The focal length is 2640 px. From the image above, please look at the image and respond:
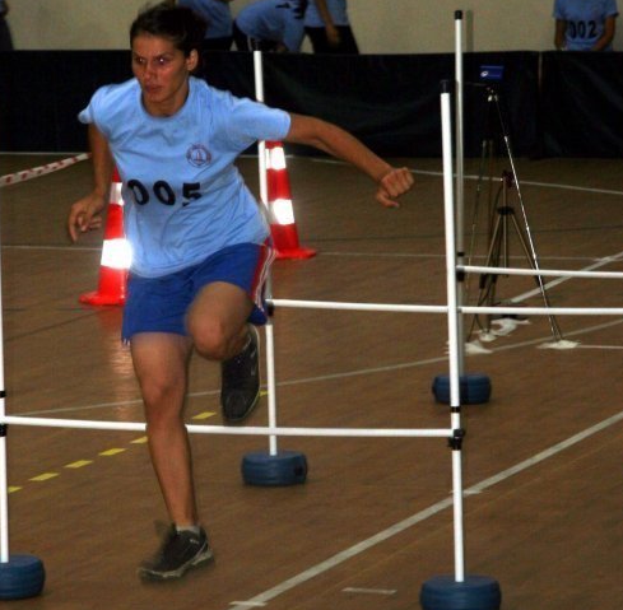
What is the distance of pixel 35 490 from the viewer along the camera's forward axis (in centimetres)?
1105

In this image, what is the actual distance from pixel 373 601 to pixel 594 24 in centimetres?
2162

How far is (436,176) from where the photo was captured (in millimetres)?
27257

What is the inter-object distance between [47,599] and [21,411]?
429 cm

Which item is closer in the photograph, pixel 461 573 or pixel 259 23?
pixel 461 573

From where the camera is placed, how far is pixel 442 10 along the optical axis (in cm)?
3247

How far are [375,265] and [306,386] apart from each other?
5.86 metres

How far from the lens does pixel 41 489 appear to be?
1108 cm

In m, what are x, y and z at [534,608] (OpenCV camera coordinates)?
(0.73, 0.99, 8.63)

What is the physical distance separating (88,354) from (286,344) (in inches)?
47.4

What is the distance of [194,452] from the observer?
12.0 meters

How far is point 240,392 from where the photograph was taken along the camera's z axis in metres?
9.67

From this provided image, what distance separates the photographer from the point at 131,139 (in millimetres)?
8837

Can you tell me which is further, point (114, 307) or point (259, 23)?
point (259, 23)

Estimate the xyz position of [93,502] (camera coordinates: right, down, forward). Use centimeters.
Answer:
(-89, 81, 1075)

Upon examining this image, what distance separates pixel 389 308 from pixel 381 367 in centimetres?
395

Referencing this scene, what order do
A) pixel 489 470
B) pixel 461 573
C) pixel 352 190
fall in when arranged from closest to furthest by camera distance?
1. pixel 461 573
2. pixel 489 470
3. pixel 352 190

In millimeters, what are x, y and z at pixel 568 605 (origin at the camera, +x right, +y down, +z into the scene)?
(842, 983, 8639)

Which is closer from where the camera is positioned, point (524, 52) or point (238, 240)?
point (238, 240)

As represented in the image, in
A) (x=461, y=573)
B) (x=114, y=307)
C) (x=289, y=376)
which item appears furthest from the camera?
(x=114, y=307)

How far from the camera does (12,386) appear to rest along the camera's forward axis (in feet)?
46.2

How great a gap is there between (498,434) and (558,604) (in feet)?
11.6

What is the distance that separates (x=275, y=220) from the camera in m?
20.0
